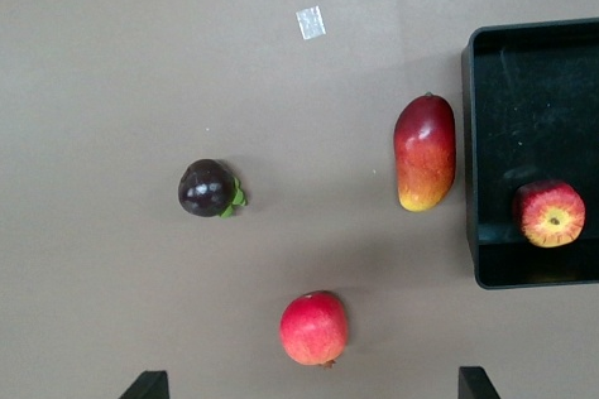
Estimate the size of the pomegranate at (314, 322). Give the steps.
Physical size ≈ 7.9 cm
Opposite edges: (314, 292), (314, 365)
Size in the image = 365 - 292 = 73 px
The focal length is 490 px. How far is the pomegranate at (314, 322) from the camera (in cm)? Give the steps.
Depth = focal length × physical size / size in the image = 490 × 7.9 / 73 = 53.0 cm
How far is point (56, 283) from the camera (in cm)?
60.8
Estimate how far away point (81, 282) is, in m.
0.605
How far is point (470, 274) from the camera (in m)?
0.571
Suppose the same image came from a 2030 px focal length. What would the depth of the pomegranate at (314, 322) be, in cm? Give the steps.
Depth = focal length × physical size / size in the image = 2030 × 7.9 / 73 = 219.7 cm
